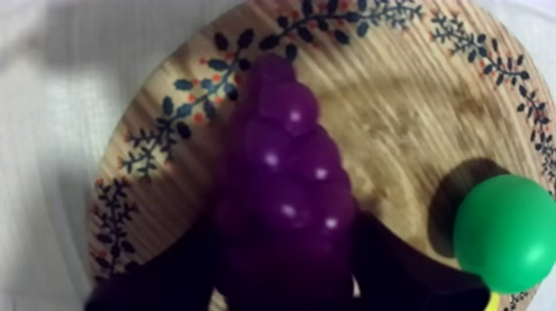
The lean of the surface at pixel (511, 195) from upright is 18°.
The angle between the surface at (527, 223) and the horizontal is 43°.
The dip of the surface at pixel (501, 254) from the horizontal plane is 46°.
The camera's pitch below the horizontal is 77°.
